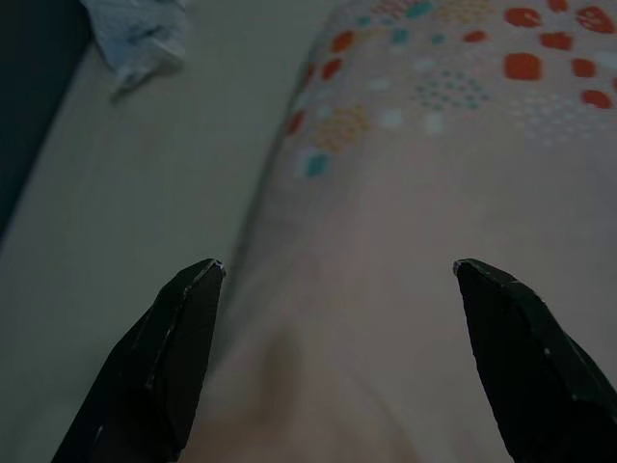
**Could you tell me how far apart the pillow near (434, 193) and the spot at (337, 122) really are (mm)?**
122

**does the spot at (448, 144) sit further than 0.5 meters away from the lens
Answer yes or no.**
No.

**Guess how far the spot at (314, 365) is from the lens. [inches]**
9.5

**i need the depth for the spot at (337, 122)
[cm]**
36.3

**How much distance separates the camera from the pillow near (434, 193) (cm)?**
28.6

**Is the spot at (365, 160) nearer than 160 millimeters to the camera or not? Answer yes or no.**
No.

